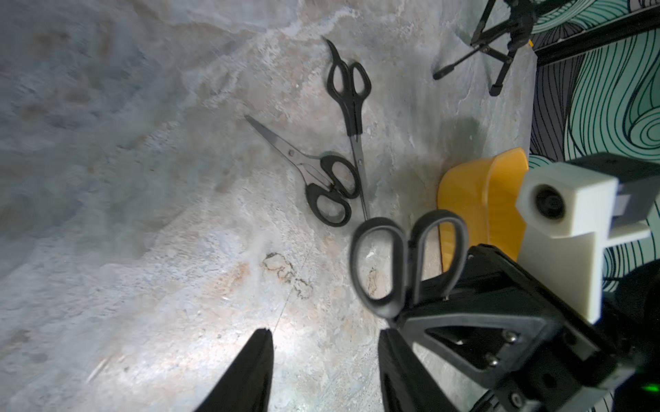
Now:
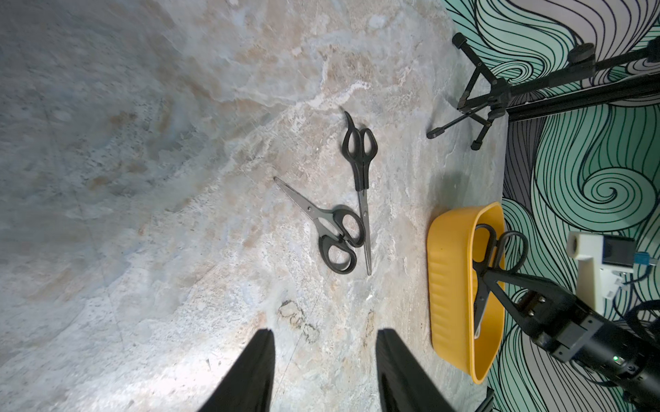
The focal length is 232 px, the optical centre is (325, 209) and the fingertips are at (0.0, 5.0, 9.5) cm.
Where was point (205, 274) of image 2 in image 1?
[172, 219]
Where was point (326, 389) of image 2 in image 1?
[324, 348]
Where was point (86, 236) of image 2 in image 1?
[26, 170]
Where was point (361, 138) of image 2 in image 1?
[350, 74]
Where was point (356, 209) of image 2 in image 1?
[349, 157]
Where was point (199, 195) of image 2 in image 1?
[156, 131]
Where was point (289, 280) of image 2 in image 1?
[274, 231]
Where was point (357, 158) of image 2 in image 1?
[346, 97]
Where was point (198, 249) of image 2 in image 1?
[161, 191]
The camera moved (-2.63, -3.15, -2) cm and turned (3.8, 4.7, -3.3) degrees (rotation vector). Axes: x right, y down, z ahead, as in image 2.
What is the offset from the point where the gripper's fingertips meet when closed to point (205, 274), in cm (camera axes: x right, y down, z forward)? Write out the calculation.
Match in image 1: (172, 219)
Lens distortion: small
With the camera's turn undone = (172, 219) rotated by (-3.8, -4.7, 3.3) degrees = (142, 226)
Disparity in x = 142 − 205 = -63 px
Pixels from centre = 142 − 325 = -183 px
Depth = (focal length × move right − pixels from centre × move ahead) / disparity = (232 × (-2.63) − (-183) × (-2)) / (-63) = (-610.16 − 366) / (-63) = -976.16 / (-63) = 15.5 cm
Right of the camera ≈ -8.0 cm
Down from the camera ≈ 4.0 cm
From the fingertips = (right, down, depth) − fingertips = (-8.0, 4.0, 15.5) − (0.0, 5.0, 9.5) = (-8.0, -1.0, 6.0) cm
Between the fingers? no
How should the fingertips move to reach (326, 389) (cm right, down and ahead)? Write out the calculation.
Match in image 1: (324, 348)
Lens distortion: small
With the camera's turn undone = (324, 348) rotated by (-3.8, -4.7, 3.3) degrees = (296, 370)
Disparity in x = 296 − 326 = -30 px
Pixels from centre = 296 − 325 = -29 px
Depth = (focal length × move right − pixels from centre × move ahead) / disparity = (232 × (-2.63) − (-29) × (-2)) / (-30) = (-610.16 − 58) / (-30) = -668.16 / (-30) = 22.3 cm
Right of the camera ≈ 0.1 cm
Down from the camera ≈ 16.2 cm
From the fingertips = (right, down, depth) − fingertips = (0.1, 16.2, 22.3) − (0.0, 5.0, 9.5) = (0.1, 11.2, 12.8) cm
Between the fingers? no
